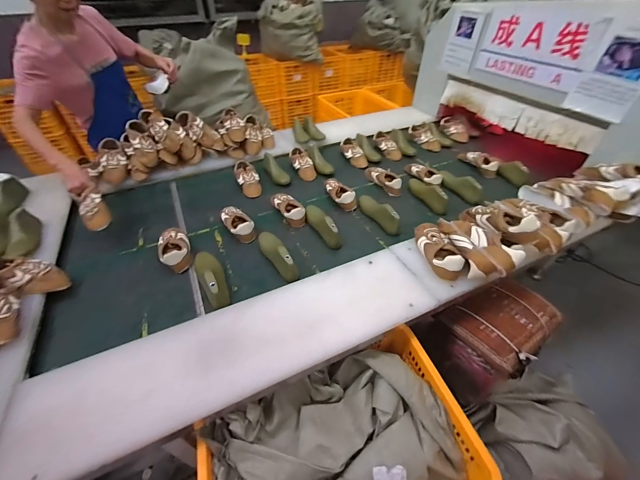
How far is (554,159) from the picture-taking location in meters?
1.310

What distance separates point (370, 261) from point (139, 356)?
0.661 metres

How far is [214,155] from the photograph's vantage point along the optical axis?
1398 millimetres

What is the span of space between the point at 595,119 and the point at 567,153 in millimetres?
164

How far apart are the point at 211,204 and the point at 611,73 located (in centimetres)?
158.1

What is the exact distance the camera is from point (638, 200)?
1.002 meters

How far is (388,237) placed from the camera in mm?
1078

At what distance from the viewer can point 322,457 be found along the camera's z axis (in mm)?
655

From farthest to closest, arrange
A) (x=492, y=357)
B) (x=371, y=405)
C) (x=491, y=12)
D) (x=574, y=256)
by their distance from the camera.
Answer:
(x=574, y=256) → (x=491, y=12) → (x=492, y=357) → (x=371, y=405)

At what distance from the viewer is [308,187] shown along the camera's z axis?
1.317m

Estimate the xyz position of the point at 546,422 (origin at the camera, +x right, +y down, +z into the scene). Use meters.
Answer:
(0.801, 0.643, 1.010)

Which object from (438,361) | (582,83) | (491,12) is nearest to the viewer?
(438,361)

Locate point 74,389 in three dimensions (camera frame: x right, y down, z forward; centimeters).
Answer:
(-53.3, 32.6, 62.3)

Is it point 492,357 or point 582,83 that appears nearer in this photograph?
point 492,357

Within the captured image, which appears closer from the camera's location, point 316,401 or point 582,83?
point 316,401

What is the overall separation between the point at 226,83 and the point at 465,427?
1.736 meters

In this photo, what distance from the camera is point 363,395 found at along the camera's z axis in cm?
74.8

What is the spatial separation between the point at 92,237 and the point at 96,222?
0.052 m

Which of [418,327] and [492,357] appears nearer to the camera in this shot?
[492,357]

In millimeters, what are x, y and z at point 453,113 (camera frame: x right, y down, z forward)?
(823, -782, 1762)

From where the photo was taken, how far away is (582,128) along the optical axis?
118.6 centimetres

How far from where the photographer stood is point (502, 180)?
1.344 m

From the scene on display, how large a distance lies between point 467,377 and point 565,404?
561 millimetres
